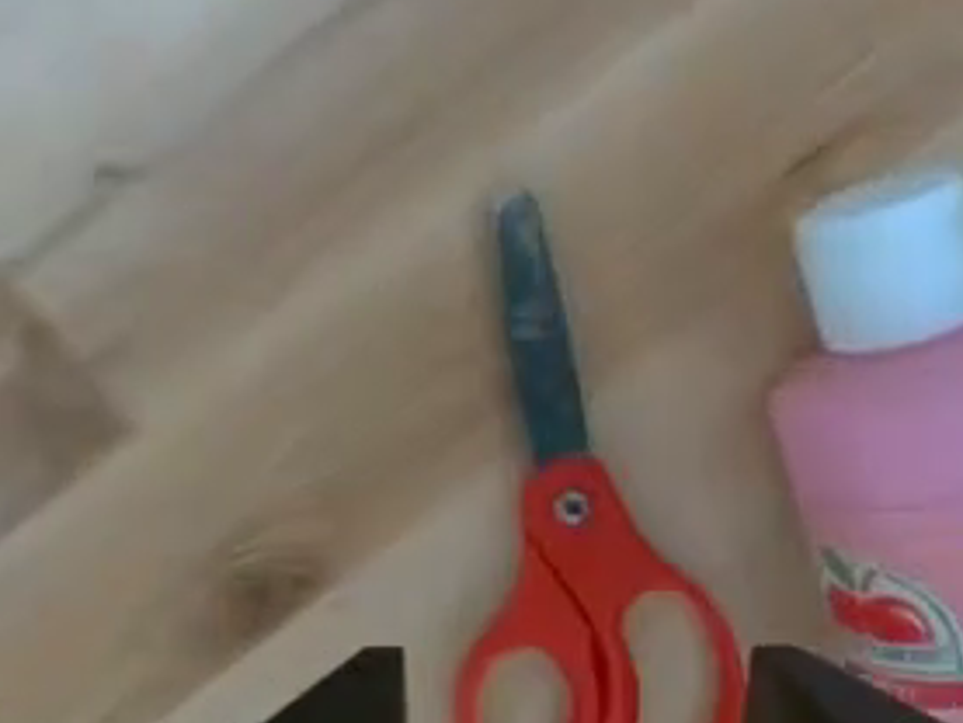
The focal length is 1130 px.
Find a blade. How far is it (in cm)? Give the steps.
Position in the image: (547, 391)
Opposite edges: (512, 198), (560, 458)
Apparent size = sqrt((560 - 512)^2 + (458 - 198)^2) = 264 px
Actual size: about 4.6 cm
Distance from the camera = focal length * actual size / apparent size = 1130 * 4.6 / 264 = 19.7 cm
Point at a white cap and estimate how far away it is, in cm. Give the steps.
Position in the image: (888, 234)
Opposite edges: (874, 186), (913, 341)
Apparent size = sqrt((913 - 874)^2 + (341 - 186)^2) = 160 px
Actual size: about 2.5 cm
Distance from the camera = focal length * actual size / apparent size = 1130 * 2.5 / 160 = 17.7 cm
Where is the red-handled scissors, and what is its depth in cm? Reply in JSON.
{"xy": [589, 568], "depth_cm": 21.0}
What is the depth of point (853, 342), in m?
0.179
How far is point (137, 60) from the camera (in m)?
0.177
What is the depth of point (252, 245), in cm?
18.7
